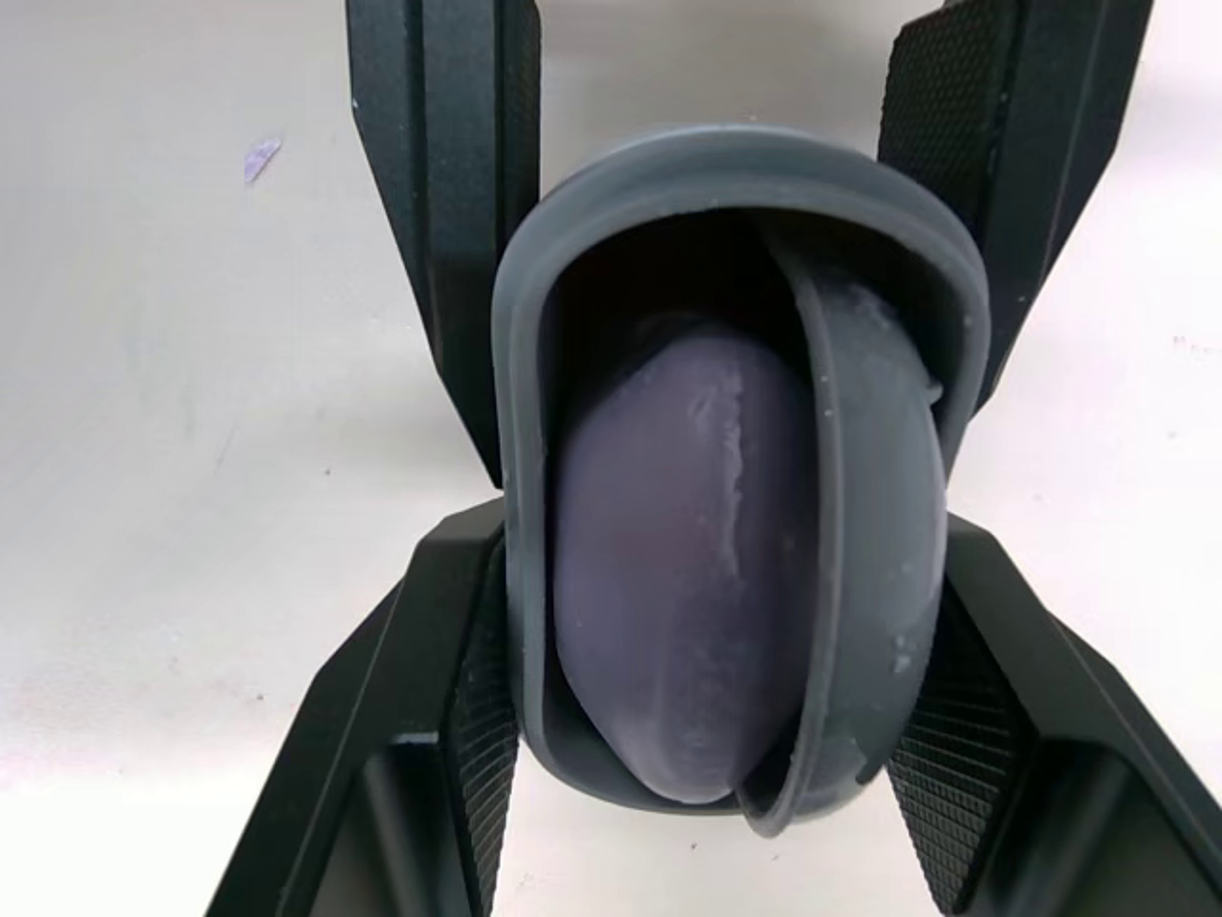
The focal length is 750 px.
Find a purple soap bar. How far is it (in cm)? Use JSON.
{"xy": [684, 486], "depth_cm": 5.7}
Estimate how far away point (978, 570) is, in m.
0.068
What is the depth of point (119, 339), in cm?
15.3
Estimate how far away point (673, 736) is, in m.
0.061
